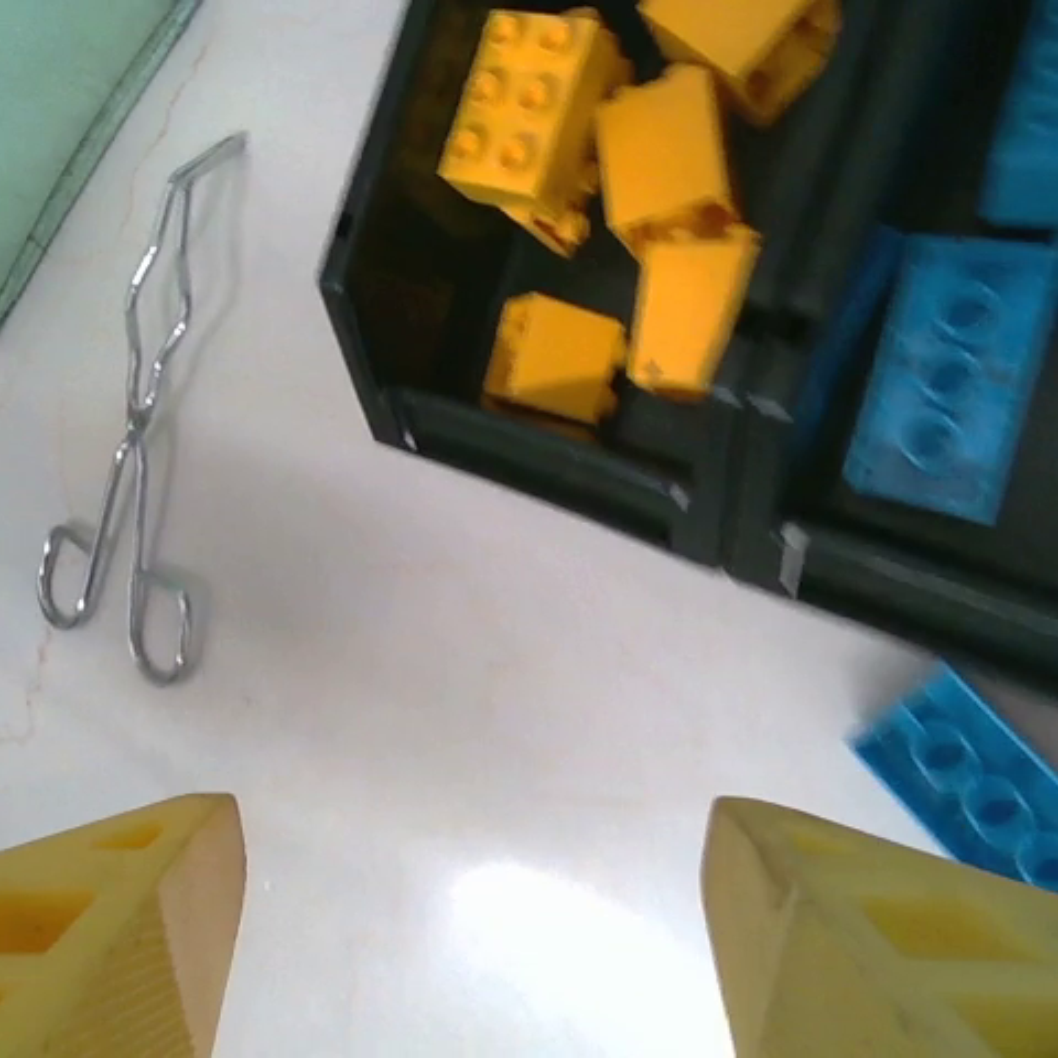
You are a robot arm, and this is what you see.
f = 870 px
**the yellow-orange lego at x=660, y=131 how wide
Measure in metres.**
0.033

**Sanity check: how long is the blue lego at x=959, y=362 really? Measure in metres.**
0.065

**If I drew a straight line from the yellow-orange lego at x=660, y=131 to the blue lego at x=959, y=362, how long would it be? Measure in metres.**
0.099

